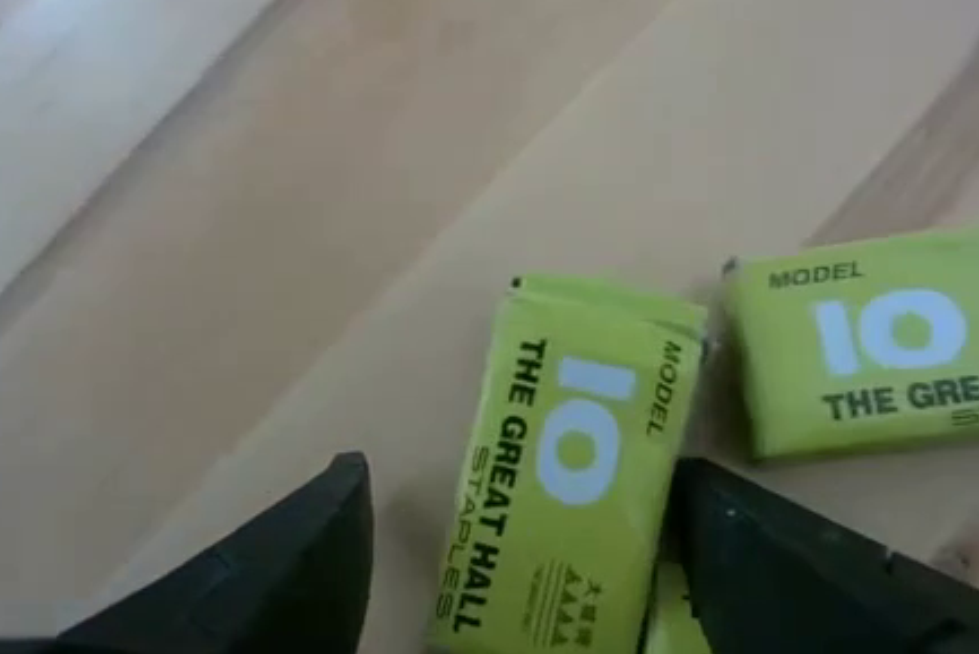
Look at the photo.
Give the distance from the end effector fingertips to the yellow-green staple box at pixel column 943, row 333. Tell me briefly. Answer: The yellow-green staple box at pixel column 943, row 333 is 62 mm away.
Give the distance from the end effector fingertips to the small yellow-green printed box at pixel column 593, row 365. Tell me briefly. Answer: The small yellow-green printed box at pixel column 593, row 365 is 22 mm away.
